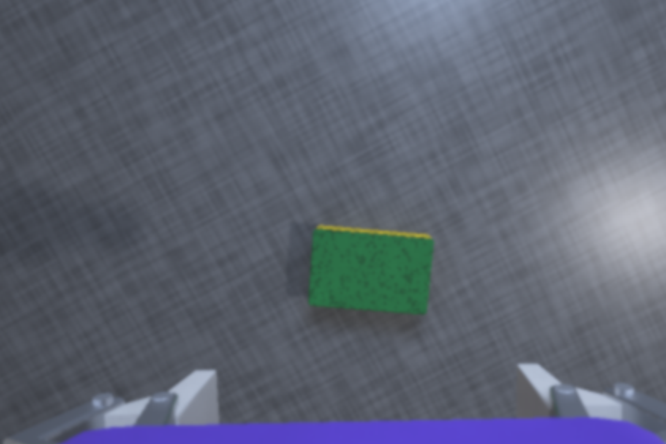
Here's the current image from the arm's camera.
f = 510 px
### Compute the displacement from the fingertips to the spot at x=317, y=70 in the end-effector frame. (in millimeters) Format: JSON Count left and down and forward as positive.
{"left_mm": 50, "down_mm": -164, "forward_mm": 298}

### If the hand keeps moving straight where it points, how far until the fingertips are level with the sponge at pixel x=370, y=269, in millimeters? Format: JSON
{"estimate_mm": 267}

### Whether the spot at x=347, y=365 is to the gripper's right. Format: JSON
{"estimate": false}

